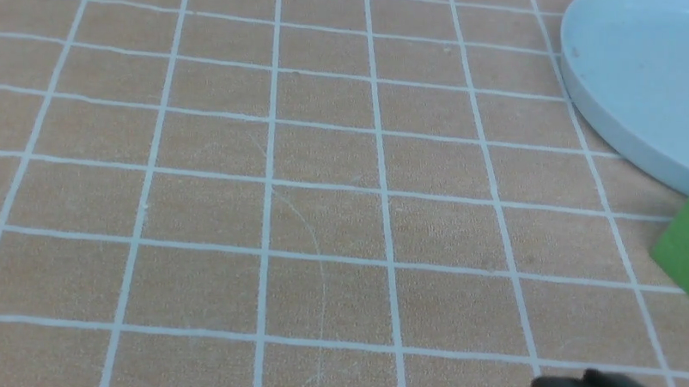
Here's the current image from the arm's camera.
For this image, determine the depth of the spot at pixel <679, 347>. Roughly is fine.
about 281 millimeters
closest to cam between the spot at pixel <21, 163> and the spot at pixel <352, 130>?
the spot at pixel <21, 163>
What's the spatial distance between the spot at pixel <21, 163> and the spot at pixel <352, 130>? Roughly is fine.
about 137 millimeters
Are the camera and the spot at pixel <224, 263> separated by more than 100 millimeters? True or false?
true
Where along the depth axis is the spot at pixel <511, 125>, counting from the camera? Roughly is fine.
about 361 millimeters
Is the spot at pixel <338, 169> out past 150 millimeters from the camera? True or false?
true
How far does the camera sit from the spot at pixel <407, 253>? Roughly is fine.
about 291 millimeters
